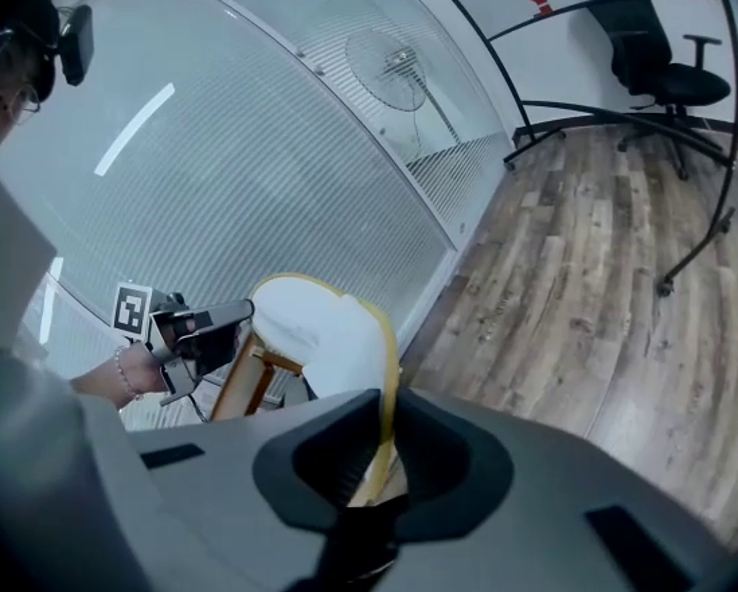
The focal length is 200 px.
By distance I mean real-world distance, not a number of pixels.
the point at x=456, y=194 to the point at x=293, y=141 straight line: 32 in
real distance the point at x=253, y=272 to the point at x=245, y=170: 13 in
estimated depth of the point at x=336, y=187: 27 in
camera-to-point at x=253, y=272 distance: 24 in
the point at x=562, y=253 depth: 25 in
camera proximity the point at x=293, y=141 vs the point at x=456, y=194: the point at x=293, y=141
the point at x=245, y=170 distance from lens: 21 in
